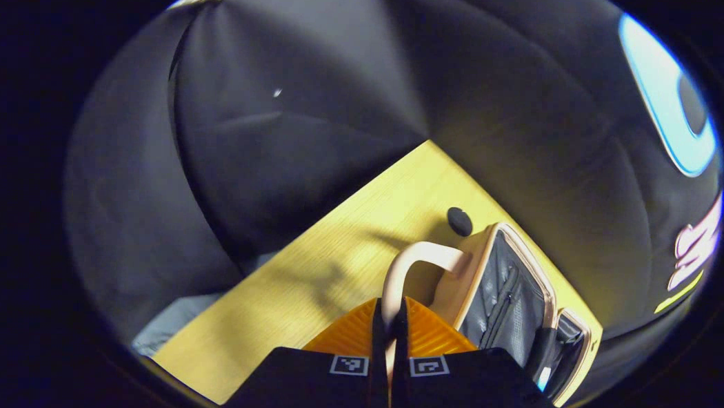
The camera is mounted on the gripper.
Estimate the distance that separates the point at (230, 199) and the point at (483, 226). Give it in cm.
The real-world distance between the point at (230, 199) and the point at (483, 226) is approximately 42.8 cm.
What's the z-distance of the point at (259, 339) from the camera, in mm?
The range from the camera to the point at (259, 339) is 147 mm.
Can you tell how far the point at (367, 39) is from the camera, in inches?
Seen from the camera, the point at (367, 39) lies at a depth of 8.3 in.
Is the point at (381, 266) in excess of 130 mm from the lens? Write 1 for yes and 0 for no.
1
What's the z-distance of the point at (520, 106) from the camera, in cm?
The depth of the point at (520, 106) is 19.8 cm.
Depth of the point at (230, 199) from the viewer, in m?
From where the picture was taken, the point at (230, 199) is about 0.348 m away.
